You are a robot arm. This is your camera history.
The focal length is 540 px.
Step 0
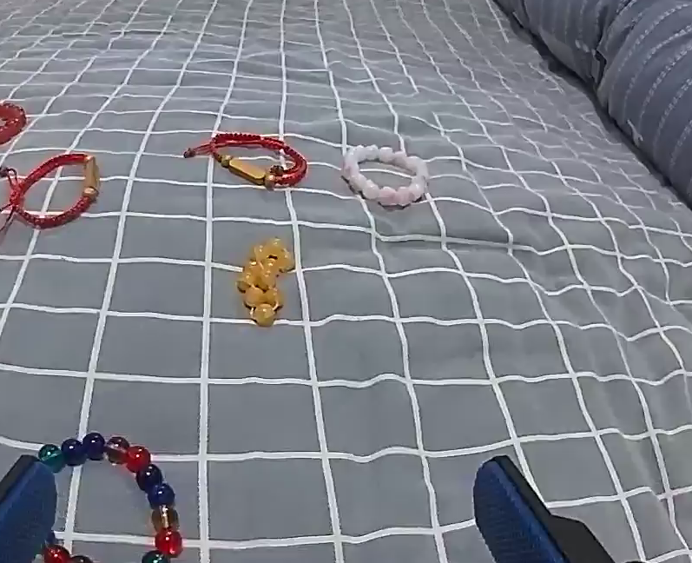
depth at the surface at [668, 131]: 0.487 m
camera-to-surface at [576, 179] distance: 0.446 m
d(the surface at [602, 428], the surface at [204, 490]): 0.197 m
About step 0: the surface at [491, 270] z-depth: 0.321 m
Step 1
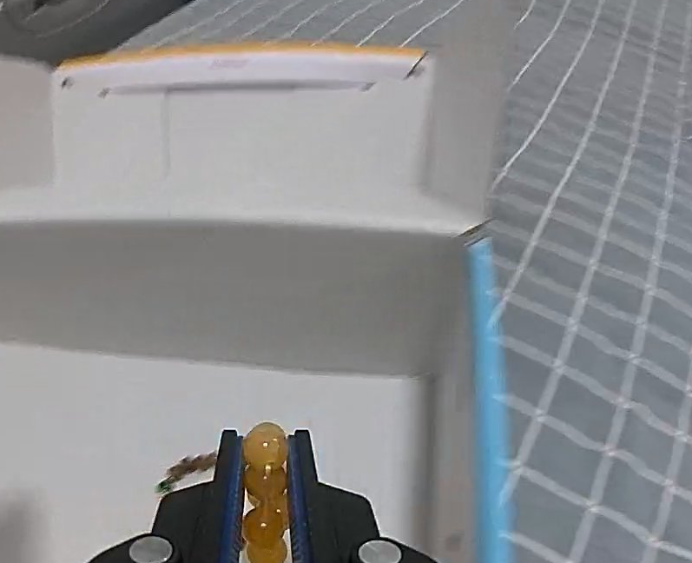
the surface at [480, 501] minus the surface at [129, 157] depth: -0.283 m
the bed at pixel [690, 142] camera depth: 0.508 m
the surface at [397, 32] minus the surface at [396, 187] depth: 0.214 m
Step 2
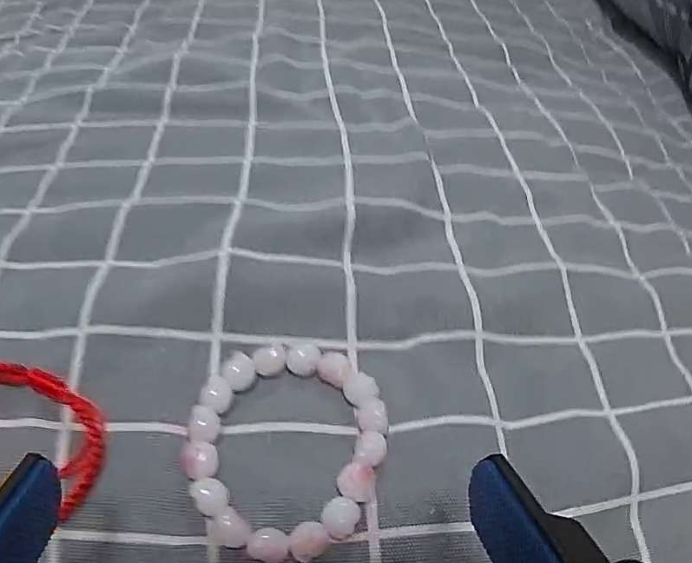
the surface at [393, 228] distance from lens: 0.233 m
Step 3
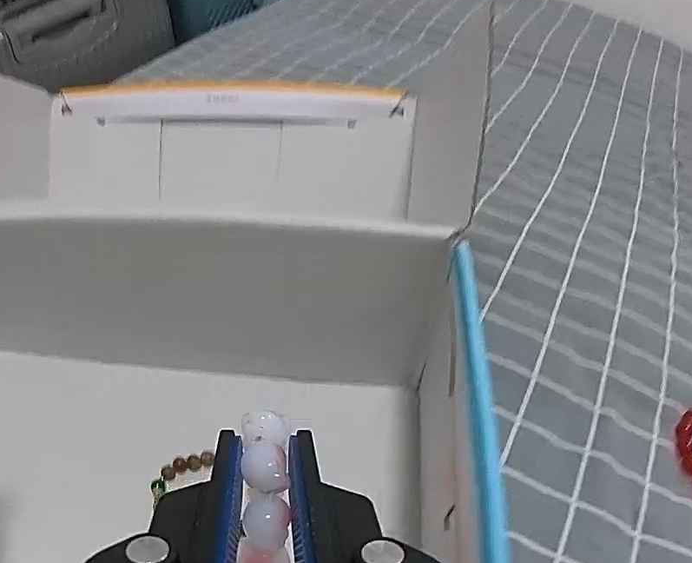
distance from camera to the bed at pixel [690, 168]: 0.599 m
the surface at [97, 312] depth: 0.286 m
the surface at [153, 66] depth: 0.743 m
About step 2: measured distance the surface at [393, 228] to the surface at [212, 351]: 0.098 m
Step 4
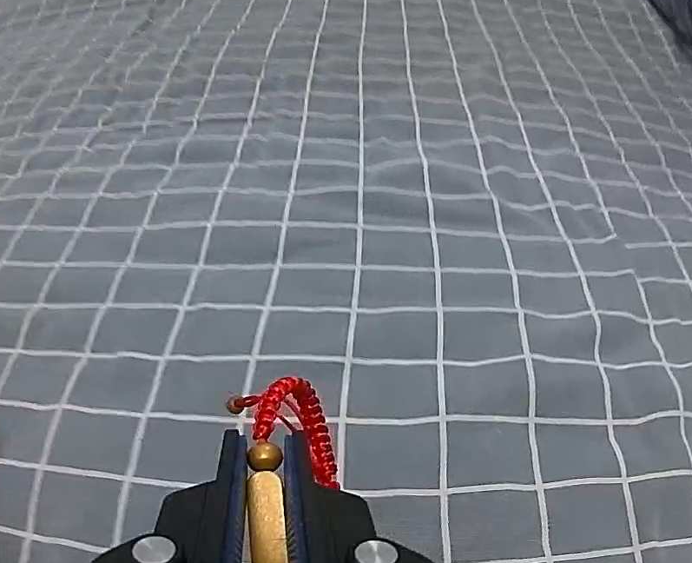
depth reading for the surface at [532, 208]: 0.381 m
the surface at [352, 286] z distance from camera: 0.319 m
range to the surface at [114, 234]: 0.346 m
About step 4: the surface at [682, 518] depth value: 0.216 m
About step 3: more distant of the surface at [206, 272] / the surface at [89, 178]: The surface at [89, 178]
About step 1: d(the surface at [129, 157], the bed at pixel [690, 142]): 0.595 m
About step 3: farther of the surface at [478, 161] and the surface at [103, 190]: The surface at [103, 190]
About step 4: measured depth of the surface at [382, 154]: 0.416 m
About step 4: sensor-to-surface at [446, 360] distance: 0.281 m
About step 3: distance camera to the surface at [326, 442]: 0.292 m
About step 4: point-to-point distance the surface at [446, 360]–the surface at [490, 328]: 0.036 m
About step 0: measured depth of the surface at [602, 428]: 0.248 m
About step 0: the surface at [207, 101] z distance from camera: 0.425 m
